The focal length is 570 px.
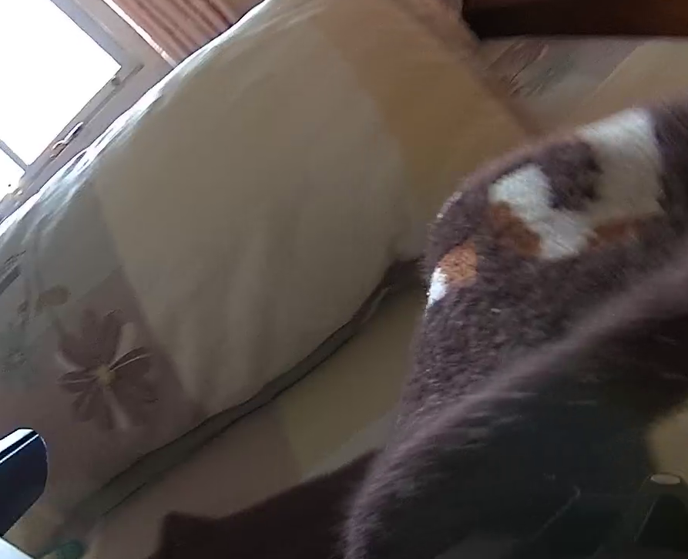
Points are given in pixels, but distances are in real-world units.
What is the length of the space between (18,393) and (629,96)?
601 mm

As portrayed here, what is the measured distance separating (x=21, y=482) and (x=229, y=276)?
329 millimetres

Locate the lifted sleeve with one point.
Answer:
[601, 332]

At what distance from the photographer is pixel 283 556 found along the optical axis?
11.80 inches

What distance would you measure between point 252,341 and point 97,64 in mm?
2096

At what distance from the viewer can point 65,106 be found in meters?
2.108

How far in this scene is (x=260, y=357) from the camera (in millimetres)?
443

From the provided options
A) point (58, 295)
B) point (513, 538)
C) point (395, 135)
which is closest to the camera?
point (513, 538)

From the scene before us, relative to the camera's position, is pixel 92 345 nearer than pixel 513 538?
No

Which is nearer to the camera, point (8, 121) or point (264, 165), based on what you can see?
point (264, 165)

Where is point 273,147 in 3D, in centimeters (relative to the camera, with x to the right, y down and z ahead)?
(-5.0, -9.7, 41.6)

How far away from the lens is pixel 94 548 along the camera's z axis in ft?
1.553

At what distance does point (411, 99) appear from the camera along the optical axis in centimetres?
40.5

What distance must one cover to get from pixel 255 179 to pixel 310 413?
0.583ft

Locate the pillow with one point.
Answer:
(223, 209)

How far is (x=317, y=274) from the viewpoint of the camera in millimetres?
419

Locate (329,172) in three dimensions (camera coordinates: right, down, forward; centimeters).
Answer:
(-0.9, -7.5, 40.4)

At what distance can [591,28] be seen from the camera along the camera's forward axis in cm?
55.4

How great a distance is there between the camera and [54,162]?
215.6 cm
